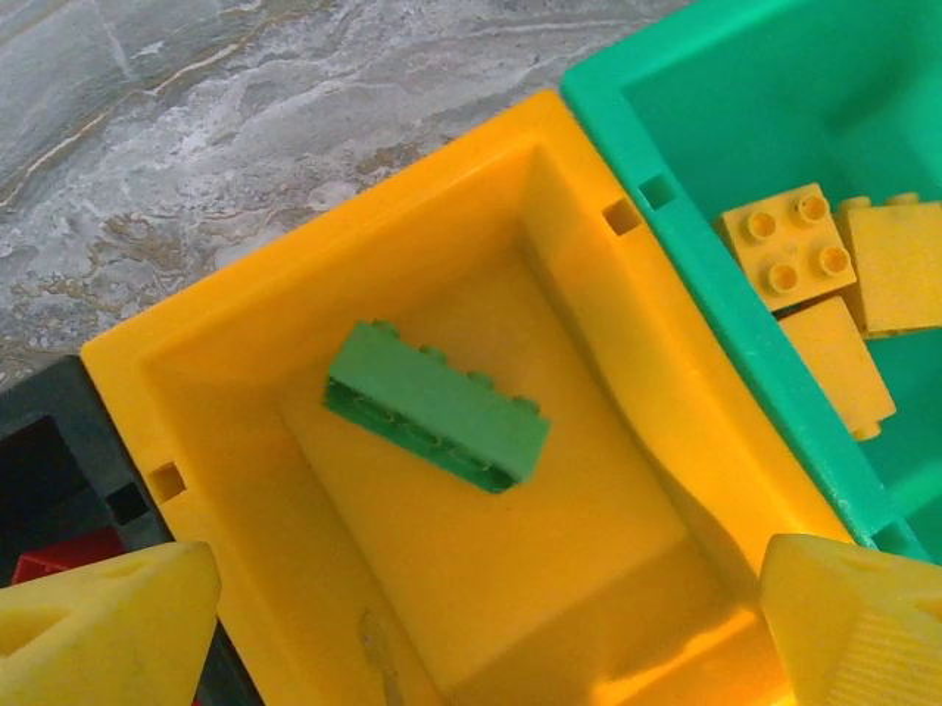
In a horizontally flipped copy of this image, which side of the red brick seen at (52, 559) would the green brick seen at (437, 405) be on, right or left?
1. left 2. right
1
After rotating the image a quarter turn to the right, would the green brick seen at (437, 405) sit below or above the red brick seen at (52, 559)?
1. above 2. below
2
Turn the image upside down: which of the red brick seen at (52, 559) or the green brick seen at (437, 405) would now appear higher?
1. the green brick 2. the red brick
2
